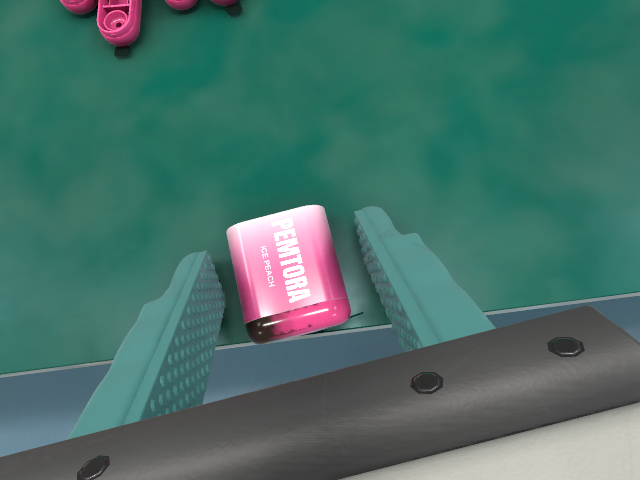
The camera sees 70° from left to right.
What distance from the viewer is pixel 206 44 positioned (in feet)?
0.727

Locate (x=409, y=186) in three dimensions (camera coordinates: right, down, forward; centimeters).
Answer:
(3.8, -2.3, 19.6)

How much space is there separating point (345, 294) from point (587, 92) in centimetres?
13.9

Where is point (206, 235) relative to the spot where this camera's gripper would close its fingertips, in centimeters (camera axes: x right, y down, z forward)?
(-3.6, -0.9, 1.2)

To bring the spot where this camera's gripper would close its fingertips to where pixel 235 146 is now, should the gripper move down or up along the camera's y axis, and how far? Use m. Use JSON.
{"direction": "up", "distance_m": 0.049}

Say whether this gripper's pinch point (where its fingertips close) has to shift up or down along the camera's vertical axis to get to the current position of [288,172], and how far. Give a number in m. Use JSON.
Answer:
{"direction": "up", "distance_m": 0.037}

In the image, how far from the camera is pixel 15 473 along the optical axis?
0.071 meters

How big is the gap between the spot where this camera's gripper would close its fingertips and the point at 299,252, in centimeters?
1.2

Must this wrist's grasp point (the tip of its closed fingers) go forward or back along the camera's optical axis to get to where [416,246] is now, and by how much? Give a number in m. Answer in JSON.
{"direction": "back", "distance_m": 0.049}

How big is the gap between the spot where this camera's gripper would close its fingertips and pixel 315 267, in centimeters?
1.7

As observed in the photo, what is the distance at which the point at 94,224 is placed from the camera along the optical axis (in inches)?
7.98

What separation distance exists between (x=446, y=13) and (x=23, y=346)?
238 millimetres

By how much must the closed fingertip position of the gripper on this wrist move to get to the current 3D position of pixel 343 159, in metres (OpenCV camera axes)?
(0.023, -0.042, 0.016)

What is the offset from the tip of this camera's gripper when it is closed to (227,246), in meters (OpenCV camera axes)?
(-0.027, -0.004, 0.010)

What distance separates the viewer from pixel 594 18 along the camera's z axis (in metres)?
0.210

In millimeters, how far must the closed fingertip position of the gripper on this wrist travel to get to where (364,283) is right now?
33

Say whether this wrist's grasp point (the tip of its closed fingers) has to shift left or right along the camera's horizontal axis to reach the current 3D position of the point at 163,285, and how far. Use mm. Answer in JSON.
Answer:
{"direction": "left", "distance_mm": 53}

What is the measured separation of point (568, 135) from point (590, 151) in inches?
0.44

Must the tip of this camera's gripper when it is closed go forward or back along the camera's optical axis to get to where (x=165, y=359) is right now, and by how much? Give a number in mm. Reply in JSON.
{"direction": "back", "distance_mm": 71}

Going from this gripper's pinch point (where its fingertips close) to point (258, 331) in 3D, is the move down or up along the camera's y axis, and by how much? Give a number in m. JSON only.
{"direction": "down", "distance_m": 0.027}
